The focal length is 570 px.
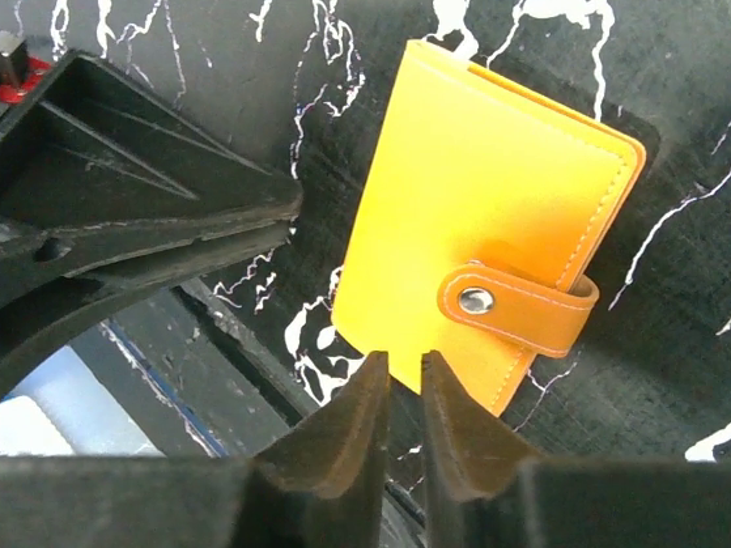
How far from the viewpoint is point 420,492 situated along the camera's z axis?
0.24 meters

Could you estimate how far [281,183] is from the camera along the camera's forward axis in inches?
7.75

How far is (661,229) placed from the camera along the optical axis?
5.86 inches

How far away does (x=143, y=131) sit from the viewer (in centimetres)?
18.6

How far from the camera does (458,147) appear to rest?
0.16 meters

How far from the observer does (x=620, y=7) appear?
5.50 inches

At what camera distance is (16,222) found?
150 millimetres

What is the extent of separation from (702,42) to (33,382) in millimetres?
525

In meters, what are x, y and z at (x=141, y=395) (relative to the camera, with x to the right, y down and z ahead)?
(-0.141, 0.077, 0.369)

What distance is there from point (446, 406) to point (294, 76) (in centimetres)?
15.3

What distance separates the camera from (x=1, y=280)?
14.6 centimetres

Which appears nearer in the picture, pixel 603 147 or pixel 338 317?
pixel 603 147

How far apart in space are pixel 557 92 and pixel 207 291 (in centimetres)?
19.9

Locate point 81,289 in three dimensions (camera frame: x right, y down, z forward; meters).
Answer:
(-0.089, 0.005, 0.186)

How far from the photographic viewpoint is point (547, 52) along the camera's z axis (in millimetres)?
154

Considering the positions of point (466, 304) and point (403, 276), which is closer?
point (466, 304)

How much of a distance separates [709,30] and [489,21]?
0.191 feet

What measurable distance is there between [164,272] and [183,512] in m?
0.16

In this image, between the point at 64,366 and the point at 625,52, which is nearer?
the point at 625,52

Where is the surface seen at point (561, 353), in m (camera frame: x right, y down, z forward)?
(0.054, 0.022, 0.151)

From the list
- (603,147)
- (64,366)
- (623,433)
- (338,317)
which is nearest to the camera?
(603,147)

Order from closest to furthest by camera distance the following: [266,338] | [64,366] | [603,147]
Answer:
1. [603,147]
2. [266,338]
3. [64,366]

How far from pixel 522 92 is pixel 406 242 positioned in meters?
0.06
